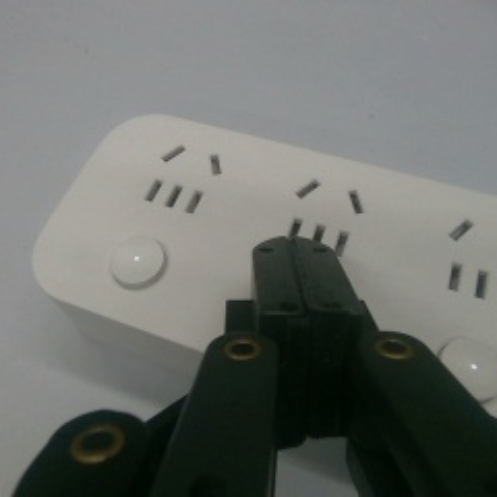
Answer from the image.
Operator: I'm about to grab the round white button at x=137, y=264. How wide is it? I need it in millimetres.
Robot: 14mm
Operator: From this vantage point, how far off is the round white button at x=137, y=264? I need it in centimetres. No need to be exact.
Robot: 12cm
